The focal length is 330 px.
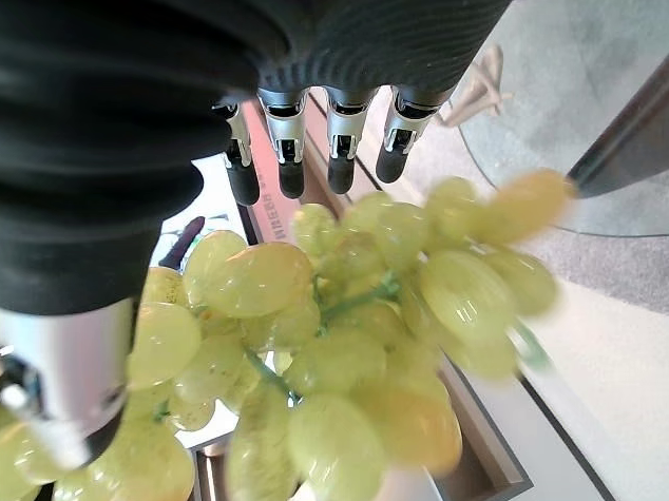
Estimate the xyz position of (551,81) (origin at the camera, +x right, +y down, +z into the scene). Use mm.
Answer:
(342, -266, 562)

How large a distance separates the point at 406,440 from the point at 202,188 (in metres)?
0.087

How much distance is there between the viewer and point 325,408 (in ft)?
0.297

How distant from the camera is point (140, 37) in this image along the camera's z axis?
45mm

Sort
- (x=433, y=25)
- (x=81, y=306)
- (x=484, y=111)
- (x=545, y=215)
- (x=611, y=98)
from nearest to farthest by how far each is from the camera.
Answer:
(x=81, y=306)
(x=433, y=25)
(x=545, y=215)
(x=611, y=98)
(x=484, y=111)

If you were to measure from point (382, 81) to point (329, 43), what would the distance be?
1.04 inches

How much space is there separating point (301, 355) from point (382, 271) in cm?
3.8

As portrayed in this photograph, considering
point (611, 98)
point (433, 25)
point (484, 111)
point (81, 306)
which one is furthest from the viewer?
point (484, 111)

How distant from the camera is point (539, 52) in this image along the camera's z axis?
1.855 ft

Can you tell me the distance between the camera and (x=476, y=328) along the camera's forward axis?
95mm

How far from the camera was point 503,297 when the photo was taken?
0.296 feet

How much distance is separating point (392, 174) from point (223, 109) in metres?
0.114

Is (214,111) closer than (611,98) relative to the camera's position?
Yes

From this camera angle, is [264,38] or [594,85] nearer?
[264,38]

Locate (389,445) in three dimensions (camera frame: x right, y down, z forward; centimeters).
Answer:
(1.6, 5.6, 9.4)

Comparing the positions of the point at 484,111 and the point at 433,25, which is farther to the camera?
the point at 484,111

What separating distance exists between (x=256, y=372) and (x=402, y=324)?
50 millimetres

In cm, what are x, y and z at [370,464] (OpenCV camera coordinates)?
(1.0, 5.7, 8.6)

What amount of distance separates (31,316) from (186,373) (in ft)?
0.184

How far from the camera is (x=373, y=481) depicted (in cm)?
8.7

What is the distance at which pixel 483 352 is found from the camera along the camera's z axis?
97 millimetres

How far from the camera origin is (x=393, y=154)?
162 mm

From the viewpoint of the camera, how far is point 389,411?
9.7 cm
